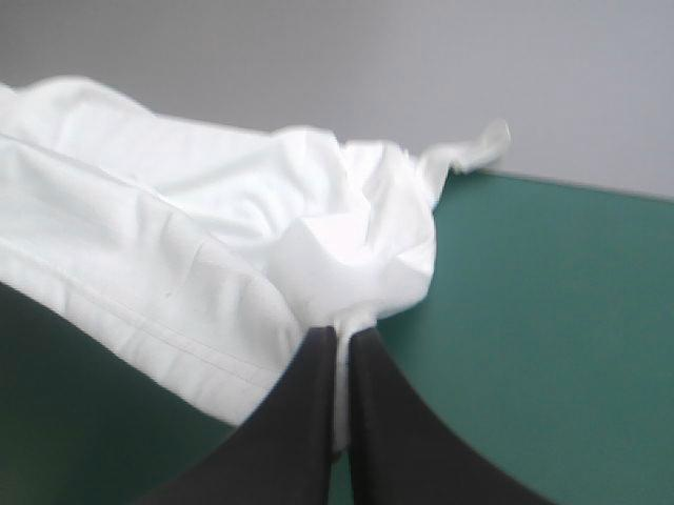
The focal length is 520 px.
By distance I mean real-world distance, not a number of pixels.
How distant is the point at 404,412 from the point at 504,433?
320 mm

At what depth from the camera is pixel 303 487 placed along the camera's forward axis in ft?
0.202

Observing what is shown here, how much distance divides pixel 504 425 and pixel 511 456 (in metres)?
0.020

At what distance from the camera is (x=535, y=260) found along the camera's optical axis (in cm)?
42.9

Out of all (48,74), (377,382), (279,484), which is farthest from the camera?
(48,74)

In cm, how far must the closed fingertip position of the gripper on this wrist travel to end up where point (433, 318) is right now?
29.5

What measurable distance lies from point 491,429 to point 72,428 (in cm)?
29.6

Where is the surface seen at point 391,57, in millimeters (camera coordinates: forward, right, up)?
(560, 59, 184)

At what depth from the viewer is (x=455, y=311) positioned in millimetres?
408

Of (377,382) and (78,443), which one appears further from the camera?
(78,443)

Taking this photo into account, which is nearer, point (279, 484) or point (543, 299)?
point (279, 484)

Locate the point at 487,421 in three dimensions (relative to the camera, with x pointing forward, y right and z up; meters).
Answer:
(0.367, 0.106, -0.136)

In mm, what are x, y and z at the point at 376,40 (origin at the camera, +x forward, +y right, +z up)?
(573, 45, 206)

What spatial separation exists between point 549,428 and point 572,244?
0.152 meters

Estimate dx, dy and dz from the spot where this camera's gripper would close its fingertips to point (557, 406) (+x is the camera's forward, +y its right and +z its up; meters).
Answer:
(0.248, 0.155, -0.094)

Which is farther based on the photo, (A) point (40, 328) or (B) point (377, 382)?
(A) point (40, 328)

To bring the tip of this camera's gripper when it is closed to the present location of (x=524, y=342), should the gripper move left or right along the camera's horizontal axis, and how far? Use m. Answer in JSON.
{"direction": "right", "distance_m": 0.141}

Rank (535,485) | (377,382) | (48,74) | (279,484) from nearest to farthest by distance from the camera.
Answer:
1. (279,484)
2. (377,382)
3. (535,485)
4. (48,74)

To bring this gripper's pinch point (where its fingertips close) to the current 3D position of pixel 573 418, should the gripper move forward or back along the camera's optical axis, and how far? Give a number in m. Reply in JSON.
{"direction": "forward", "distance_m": 0.244}

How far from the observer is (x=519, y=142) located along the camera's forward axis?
50.1cm

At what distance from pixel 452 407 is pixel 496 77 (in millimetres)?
342

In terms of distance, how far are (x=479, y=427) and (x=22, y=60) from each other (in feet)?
1.910

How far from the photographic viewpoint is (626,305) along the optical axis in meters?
0.406

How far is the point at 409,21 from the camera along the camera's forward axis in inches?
23.09

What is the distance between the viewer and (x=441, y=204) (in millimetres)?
458

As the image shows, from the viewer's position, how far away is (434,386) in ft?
1.249

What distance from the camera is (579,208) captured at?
1.478ft
